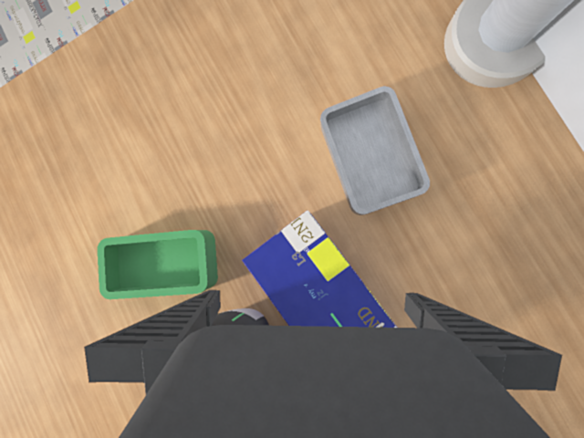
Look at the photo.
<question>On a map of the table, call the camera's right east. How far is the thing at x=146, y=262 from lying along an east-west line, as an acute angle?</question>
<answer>Roughly 5°</answer>
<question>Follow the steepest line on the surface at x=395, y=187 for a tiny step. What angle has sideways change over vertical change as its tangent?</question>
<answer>Roughly 90°</answer>
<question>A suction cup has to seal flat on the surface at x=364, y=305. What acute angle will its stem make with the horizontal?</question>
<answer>Roughly 90°</answer>
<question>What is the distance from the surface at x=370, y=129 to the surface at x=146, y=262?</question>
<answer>Roughly 10 inches</answer>
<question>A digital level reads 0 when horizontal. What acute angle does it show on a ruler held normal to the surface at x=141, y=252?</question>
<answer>Roughly 90°</answer>
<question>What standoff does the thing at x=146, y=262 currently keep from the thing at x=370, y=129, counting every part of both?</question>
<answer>Roughly 6 inches</answer>
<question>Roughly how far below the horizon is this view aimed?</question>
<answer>Roughly 83°</answer>
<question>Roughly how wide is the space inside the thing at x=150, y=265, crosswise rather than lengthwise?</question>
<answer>Roughly 2 inches</answer>
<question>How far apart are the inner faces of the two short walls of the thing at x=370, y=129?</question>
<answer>Roughly 4 inches</answer>
